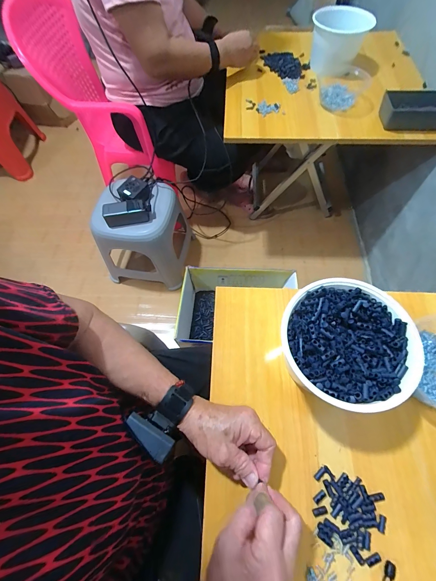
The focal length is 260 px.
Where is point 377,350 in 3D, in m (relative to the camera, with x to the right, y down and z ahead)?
(0.210, 0.079, 0.343)

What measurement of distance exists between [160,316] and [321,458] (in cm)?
76.3

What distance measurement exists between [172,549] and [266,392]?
11.16 inches

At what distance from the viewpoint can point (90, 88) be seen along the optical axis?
99.7 cm

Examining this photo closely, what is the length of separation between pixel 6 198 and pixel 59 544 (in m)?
1.600

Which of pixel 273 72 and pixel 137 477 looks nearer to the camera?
pixel 137 477

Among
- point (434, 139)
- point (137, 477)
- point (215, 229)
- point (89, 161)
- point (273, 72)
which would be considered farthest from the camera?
point (89, 161)

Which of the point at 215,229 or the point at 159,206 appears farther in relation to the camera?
the point at 215,229

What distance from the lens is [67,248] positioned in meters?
1.178

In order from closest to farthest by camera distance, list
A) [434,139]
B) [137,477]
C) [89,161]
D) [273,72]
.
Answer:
[137,477] < [434,139] < [273,72] < [89,161]

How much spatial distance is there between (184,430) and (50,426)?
159mm

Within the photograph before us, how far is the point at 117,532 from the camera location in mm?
291

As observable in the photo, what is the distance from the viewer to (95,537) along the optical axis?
0.265 metres

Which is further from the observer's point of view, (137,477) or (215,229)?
(215,229)

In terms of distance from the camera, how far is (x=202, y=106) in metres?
0.873

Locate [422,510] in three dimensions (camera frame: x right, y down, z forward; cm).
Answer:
(26.5, 28.7, 33.8)

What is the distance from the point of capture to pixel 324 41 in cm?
74.0

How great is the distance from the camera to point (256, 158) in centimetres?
117.1

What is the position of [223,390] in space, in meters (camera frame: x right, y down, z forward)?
(0.008, 0.158, 0.409)

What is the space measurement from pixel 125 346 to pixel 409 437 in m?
0.428

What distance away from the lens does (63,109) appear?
4.959 feet

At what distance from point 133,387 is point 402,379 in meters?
0.340

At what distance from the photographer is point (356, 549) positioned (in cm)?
32.3
